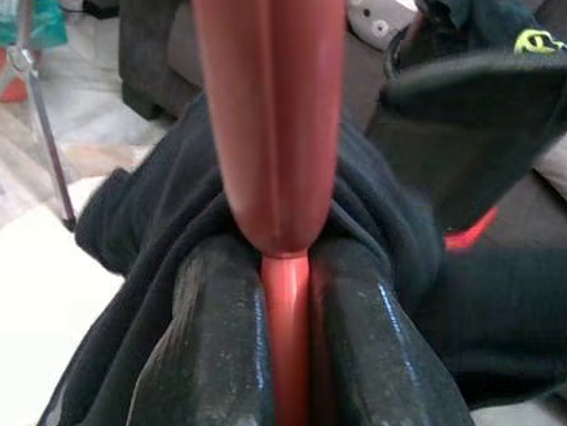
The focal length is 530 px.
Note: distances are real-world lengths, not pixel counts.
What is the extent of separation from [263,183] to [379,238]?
51 millimetres

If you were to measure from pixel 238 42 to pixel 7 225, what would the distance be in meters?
1.175

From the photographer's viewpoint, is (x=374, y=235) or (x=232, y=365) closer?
(x=232, y=365)

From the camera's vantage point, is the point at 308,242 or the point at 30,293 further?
the point at 30,293

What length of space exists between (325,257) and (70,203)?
3.767 feet

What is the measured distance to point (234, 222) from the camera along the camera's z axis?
8.6 cm

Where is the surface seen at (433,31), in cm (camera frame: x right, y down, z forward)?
(20.7, -25.4, 75.5)

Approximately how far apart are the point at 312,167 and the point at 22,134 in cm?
142.7

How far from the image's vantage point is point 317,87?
0.064 meters

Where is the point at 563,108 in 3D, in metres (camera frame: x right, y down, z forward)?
(0.102, -0.038, 0.201)

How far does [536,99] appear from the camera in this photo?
0.198m

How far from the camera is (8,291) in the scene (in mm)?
964

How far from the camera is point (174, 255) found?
9.5cm

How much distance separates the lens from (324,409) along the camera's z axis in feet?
0.216

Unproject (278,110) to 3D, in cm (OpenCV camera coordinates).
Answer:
(-0.1, -1.2, 6.4)

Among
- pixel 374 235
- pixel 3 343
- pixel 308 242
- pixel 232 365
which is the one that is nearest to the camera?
pixel 232 365

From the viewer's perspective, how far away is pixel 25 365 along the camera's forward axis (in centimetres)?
87.6

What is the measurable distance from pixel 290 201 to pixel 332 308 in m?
0.016

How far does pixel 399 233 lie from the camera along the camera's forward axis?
121mm

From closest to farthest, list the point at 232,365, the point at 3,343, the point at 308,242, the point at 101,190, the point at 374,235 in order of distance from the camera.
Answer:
1. the point at 232,365
2. the point at 308,242
3. the point at 374,235
4. the point at 101,190
5. the point at 3,343

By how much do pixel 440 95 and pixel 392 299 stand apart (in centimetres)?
13.7

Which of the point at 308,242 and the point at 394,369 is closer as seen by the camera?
the point at 394,369

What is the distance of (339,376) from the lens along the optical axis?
0.062 m
